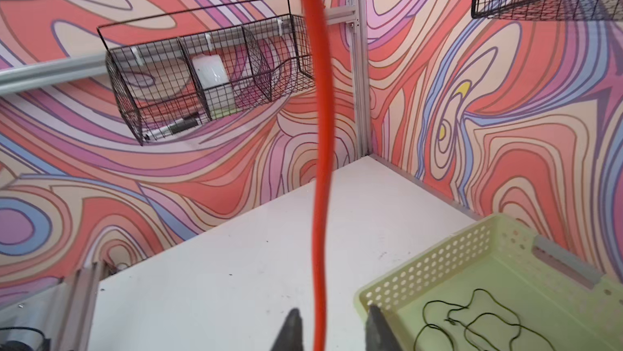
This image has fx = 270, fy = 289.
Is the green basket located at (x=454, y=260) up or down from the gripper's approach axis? Down.
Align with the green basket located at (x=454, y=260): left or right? Right!
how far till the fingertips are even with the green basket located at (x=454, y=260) 27cm forward.
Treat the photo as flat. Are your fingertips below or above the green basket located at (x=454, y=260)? Below.
